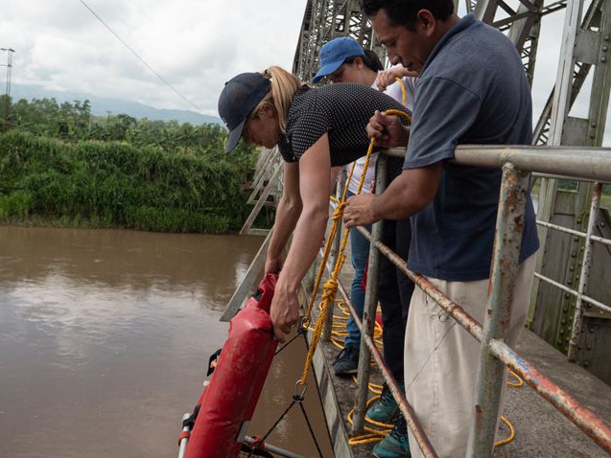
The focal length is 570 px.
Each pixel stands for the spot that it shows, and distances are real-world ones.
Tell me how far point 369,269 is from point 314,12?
19.5 meters

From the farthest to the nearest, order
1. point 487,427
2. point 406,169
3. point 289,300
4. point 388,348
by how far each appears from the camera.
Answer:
point 388,348, point 289,300, point 406,169, point 487,427

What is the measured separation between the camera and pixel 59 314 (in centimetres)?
727

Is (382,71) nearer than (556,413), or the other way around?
(556,413)

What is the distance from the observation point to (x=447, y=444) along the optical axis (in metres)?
1.56

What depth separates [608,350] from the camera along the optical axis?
12.9ft

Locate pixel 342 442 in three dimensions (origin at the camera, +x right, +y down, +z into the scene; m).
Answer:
(0.16, 0.88, 2.36)

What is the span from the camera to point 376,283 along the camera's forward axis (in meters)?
2.23

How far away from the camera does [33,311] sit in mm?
7321

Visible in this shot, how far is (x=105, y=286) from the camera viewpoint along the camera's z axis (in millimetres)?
8833

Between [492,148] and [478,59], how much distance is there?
1.24ft

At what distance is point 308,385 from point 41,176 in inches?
455

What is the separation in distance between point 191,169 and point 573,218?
479 inches

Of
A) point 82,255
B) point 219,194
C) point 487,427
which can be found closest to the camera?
point 487,427

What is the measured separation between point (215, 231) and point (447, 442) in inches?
523

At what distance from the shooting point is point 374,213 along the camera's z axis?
176 cm

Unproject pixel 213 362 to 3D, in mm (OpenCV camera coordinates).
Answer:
(-410, 597, 2554)

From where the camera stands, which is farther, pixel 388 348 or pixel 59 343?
pixel 59 343

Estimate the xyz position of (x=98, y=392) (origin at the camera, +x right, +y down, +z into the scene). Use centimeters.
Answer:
(-190, 150, 526)

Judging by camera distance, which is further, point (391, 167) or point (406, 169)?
point (391, 167)

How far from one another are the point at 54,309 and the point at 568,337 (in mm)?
6149

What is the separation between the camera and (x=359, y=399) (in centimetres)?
227

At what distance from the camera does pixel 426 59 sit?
5.90 ft
